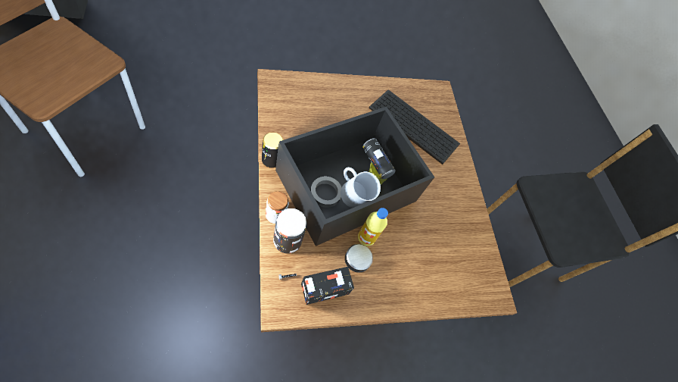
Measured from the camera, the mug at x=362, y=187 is 1.35 m away.
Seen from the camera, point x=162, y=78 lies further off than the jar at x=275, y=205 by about 1.15 m.
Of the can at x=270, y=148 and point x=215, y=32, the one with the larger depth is point x=215, y=32.
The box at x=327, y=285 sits 1.19 m from the camera.
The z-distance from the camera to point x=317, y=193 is 1.41 m.
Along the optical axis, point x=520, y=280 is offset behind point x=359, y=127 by 0.56 m.
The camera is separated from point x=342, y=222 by 1.24 m.
